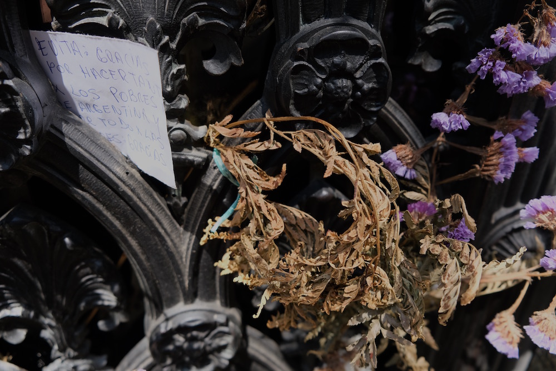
Before I pick it up, is the purple statice flower near column 500, row 159 wider than 4 centimetres? Write 1 for yes and 0 for no.

0

depth of the dried plant stem near column 435, row 167

Approx. 51.6 centimetres

I'm wondering whether the carved rosette near column 334, row 75 is less wide than 4 centimetres. Write 1 for yes and 0 for no.

0

